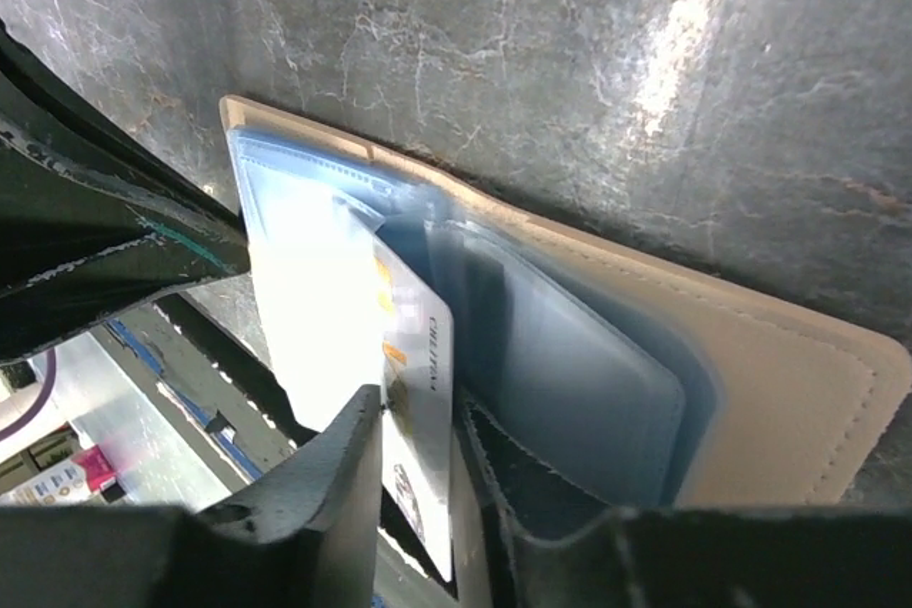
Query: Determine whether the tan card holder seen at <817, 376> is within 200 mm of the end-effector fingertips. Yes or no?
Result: yes
